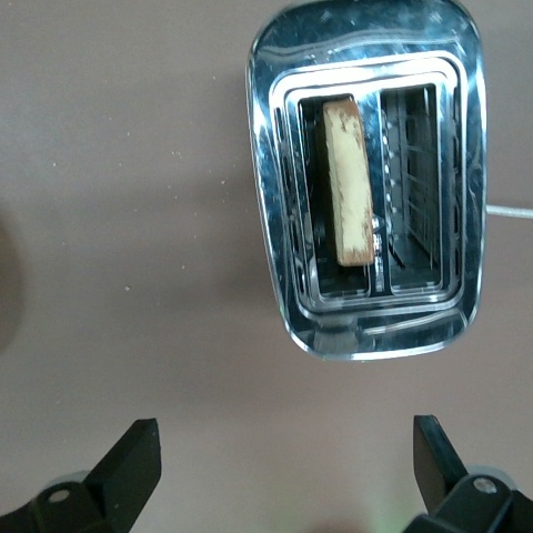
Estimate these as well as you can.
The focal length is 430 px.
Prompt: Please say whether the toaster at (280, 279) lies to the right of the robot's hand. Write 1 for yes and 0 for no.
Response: 0

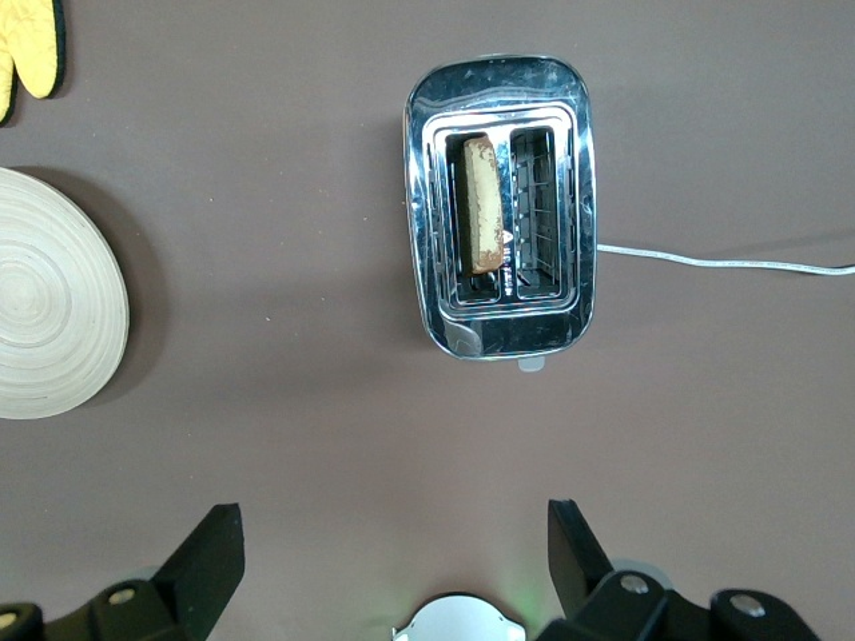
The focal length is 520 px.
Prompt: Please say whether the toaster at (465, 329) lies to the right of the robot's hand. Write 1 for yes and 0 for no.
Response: 1

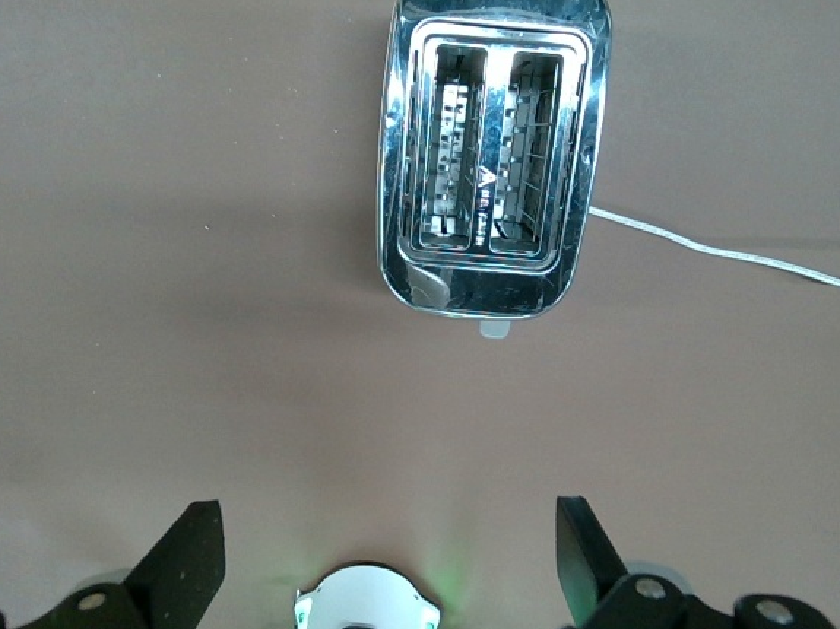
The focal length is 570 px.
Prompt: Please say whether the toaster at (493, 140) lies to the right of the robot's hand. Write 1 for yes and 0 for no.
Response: 1

